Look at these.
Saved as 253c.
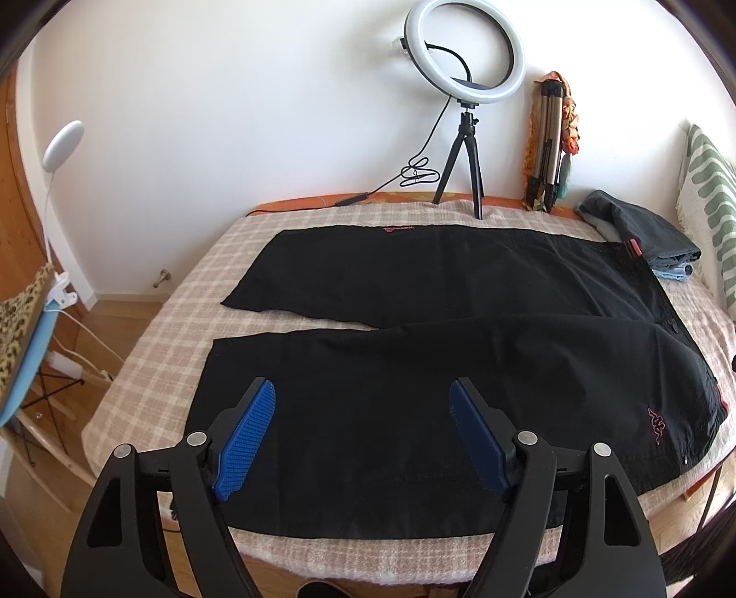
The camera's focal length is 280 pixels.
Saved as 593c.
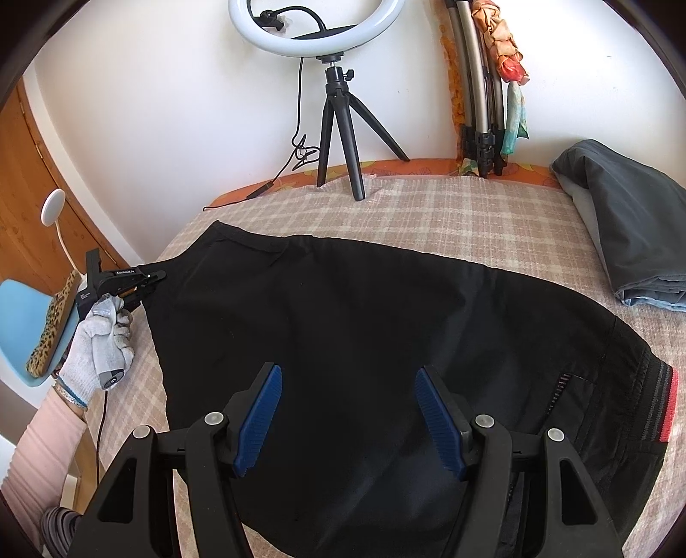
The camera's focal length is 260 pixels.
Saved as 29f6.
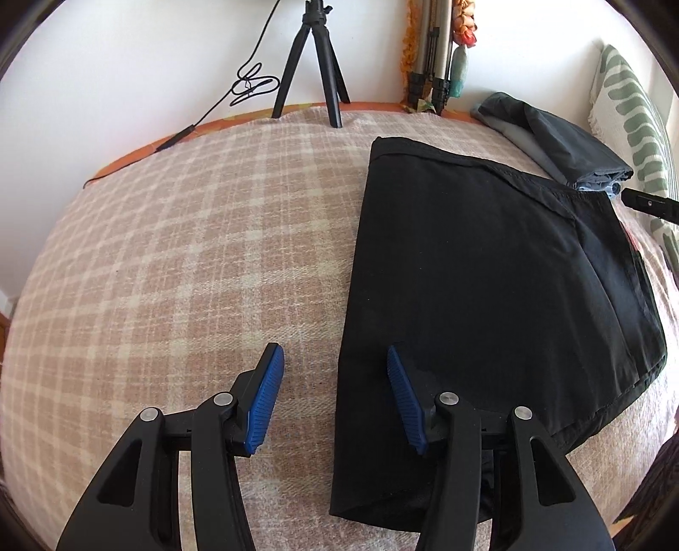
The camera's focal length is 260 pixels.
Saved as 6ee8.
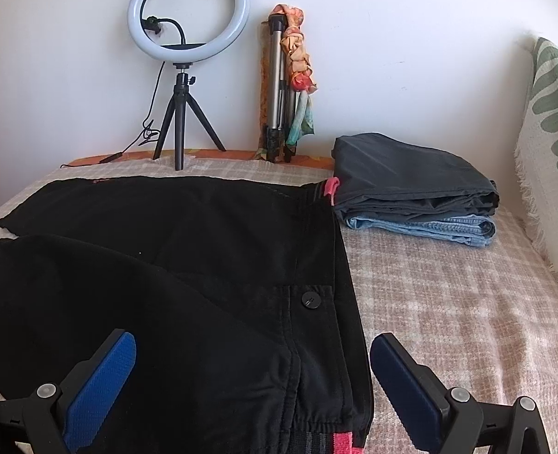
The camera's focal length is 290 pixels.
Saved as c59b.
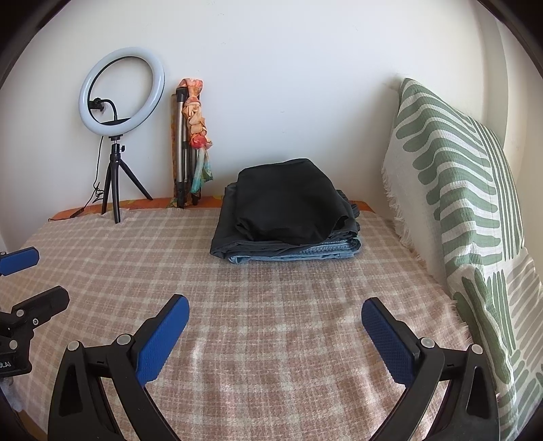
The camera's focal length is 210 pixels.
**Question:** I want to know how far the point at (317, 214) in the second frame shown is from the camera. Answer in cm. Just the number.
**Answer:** 35.3

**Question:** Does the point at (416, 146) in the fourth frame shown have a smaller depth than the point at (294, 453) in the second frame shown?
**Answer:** Nope

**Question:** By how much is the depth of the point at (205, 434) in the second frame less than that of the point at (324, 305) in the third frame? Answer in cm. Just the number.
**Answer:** 8.1

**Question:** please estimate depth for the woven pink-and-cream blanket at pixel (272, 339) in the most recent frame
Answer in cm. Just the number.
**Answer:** 22.5

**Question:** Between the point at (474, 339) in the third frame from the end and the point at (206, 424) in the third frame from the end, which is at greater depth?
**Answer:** point at (474, 339) in the third frame from the end

